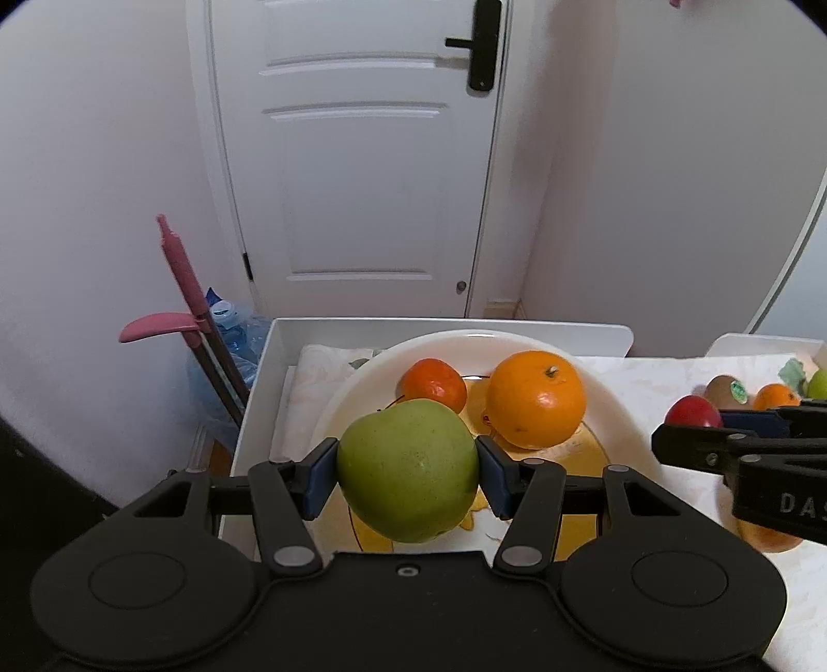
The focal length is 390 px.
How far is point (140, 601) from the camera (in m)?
0.040
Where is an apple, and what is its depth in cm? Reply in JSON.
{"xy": [696, 411], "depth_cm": 13.6}
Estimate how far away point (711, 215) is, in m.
0.413
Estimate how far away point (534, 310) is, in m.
1.203
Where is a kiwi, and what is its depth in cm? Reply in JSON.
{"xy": [724, 393], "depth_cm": 22.7}
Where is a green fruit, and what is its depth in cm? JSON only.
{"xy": [406, 460], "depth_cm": 11.6}
